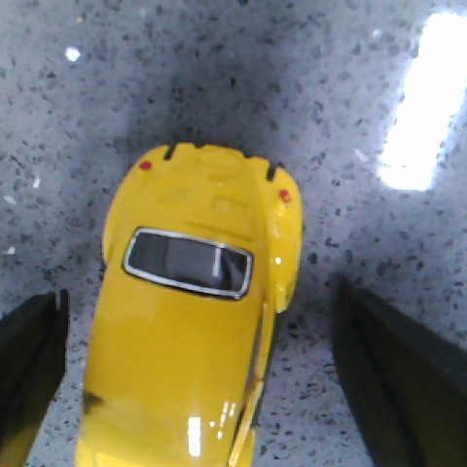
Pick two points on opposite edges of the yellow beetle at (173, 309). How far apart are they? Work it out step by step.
Physical size ≈ 3.8 cm
Opposite edges: (98, 299), (273, 323)
Size in pixels = √((273 - 98)² + (323 - 299)²) = 177 px
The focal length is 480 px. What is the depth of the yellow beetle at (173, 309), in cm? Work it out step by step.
Depth = focal length · physical size / size in pixels = 480 · 3.8 / 177 = 10.3 cm
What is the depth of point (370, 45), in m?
0.108
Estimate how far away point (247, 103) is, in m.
0.117
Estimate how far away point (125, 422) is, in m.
0.095
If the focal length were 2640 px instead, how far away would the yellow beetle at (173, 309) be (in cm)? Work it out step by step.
Depth = focal length · physical size / size in pixels = 2640 · 3.8 / 177 = 56.7 cm
